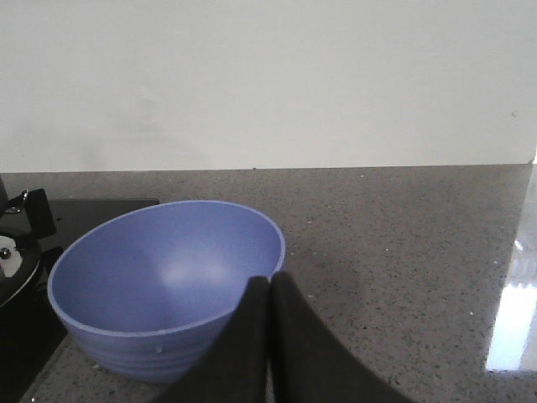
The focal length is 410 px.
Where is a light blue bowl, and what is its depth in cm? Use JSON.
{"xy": [164, 285], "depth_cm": 32.9}
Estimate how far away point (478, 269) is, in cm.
35.3
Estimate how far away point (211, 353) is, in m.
0.08
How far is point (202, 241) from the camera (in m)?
0.34
